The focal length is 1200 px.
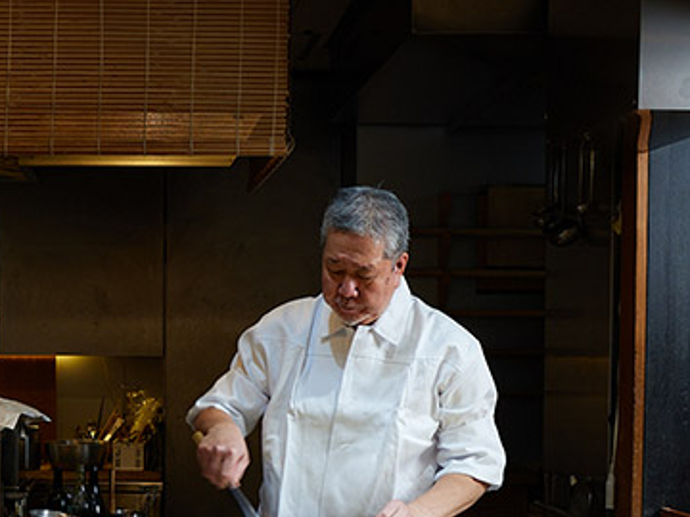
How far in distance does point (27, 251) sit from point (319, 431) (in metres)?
3.32

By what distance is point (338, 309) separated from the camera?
2.97 m

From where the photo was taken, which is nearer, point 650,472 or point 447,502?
point 447,502

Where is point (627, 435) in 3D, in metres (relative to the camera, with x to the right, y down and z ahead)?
(0.76, 0.49, 3.47)

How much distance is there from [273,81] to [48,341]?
302cm

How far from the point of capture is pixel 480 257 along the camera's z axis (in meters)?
6.02

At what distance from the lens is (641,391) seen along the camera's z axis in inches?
136

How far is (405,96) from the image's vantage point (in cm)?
532

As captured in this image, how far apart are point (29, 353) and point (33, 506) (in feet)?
5.48

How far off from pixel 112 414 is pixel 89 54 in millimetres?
3251

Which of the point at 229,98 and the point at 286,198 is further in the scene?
the point at 286,198

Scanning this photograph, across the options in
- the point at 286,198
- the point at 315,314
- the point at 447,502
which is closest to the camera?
the point at 447,502

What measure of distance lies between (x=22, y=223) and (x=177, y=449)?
1405 millimetres

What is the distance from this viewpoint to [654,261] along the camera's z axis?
11.5 feet

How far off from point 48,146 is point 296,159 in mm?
2930

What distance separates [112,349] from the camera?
603 cm

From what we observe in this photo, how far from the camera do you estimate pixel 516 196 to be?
6033 millimetres

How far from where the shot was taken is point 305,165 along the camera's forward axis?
20.3ft

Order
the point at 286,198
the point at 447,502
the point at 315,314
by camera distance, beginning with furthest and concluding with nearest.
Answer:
1. the point at 286,198
2. the point at 315,314
3. the point at 447,502

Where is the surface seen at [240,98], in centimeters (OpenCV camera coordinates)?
(-29, -44, 336)

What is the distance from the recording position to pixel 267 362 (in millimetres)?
3184

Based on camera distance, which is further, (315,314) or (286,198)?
(286,198)

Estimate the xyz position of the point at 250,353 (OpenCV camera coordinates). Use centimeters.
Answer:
(-25, 25, 320)
